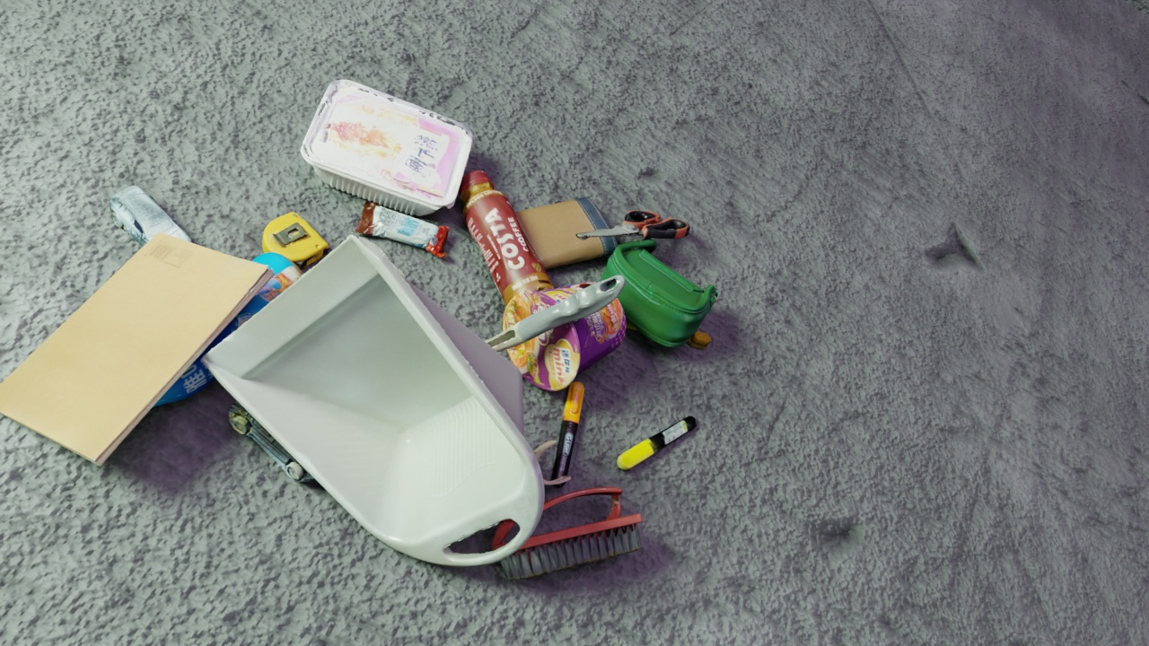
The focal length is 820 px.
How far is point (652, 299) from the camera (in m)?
0.945
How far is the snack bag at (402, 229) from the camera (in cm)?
92.2
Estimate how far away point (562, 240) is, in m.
0.988
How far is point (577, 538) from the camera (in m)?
0.759
